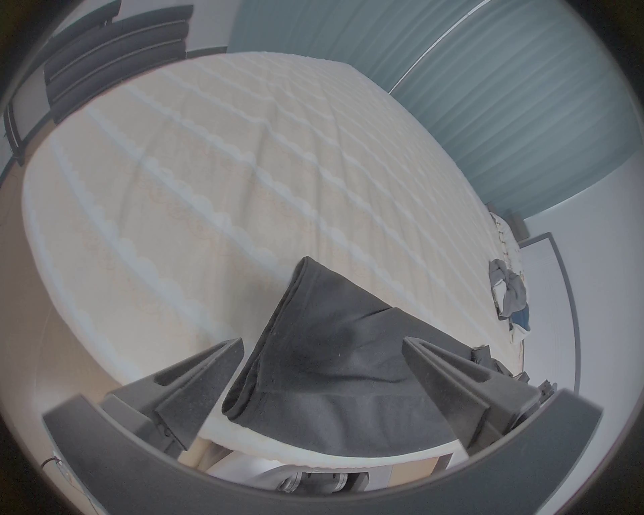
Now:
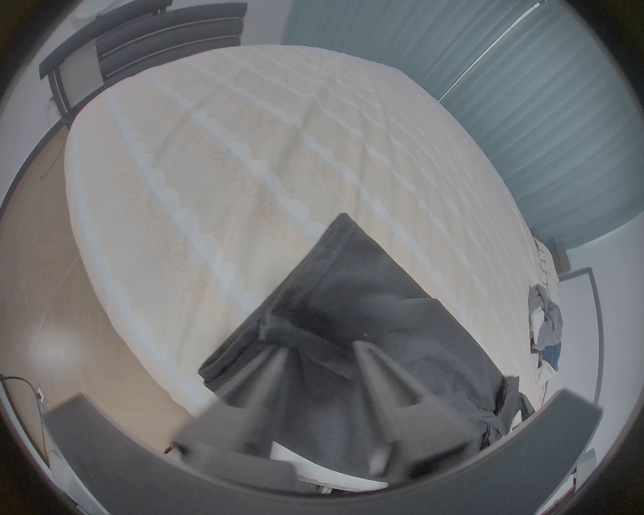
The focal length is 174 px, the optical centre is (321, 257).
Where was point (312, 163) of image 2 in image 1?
[271, 204]
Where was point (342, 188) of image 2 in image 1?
[303, 225]
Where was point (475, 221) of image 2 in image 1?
[428, 219]
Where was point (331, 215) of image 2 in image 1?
[296, 256]
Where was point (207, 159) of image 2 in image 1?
[171, 219]
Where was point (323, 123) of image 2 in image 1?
[276, 153]
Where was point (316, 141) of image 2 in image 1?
[272, 177]
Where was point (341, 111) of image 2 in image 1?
[293, 134]
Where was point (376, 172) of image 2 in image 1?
[332, 197]
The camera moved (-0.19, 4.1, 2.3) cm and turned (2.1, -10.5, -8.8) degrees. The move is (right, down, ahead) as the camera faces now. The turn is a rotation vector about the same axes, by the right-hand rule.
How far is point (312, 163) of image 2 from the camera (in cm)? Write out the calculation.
In image 1: (271, 204)
Lens distortion: too large to triangulate
Estimated depth ≈ 16.6 cm
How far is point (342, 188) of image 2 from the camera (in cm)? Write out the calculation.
In image 1: (303, 225)
Lens distortion: small
Corrected for the turn = (303, 225) rotated by (-2.1, 10.5, 8.8) degrees = (339, 232)
Disparity in y = 232 - 188 = 44 px
Pixels from centre = 232 - 257 = -25 px
Depth = (focal length * move down - pixels from centre * move ahead) / disparity = (174 * 4.1 - (-25) * 2.3) / 44 = (713.4 - (-57.5)) / 44 = 770.9 / 44 = 17.5 cm
